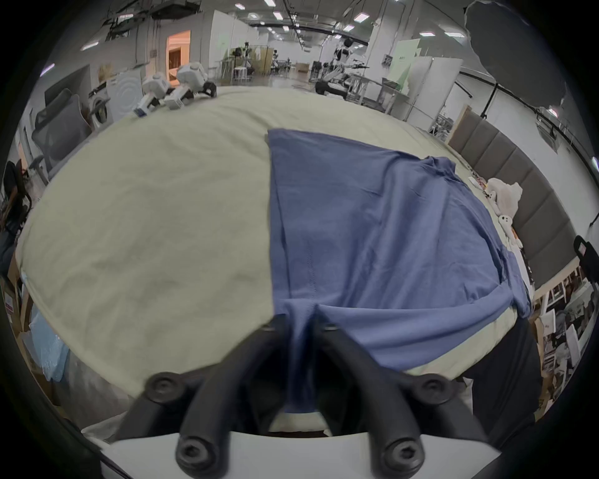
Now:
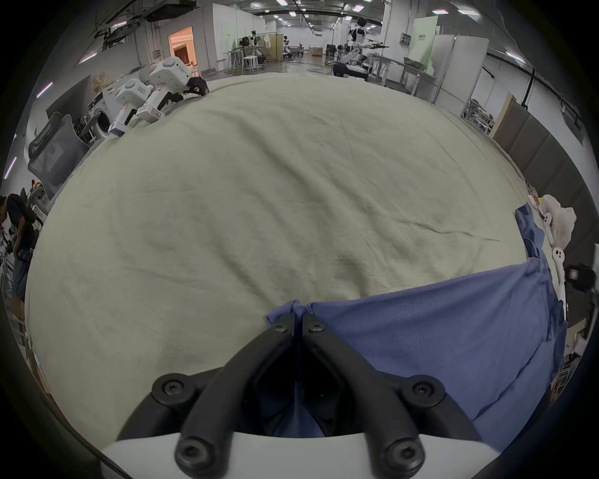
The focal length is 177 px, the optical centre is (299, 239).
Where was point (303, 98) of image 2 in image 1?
[286, 106]
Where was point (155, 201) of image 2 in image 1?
[206, 137]
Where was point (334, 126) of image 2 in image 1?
[303, 120]
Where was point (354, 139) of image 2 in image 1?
[313, 126]
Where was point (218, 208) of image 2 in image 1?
[246, 140]
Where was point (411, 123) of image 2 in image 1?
[357, 123]
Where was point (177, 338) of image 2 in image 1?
[226, 171]
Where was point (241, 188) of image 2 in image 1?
[256, 135]
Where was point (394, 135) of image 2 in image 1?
[340, 126]
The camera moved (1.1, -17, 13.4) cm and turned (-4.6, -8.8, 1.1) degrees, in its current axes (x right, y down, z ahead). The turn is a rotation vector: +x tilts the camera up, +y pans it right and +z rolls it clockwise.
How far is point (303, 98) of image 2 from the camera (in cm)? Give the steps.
Match in image 1: (286, 106)
Lens distortion: too large to triangulate
Estimated depth ≈ 28.7 cm
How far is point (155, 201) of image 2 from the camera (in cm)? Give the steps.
Match in image 1: (206, 137)
Lens distortion: too large to triangulate
Estimated depth ≈ 13.8 cm
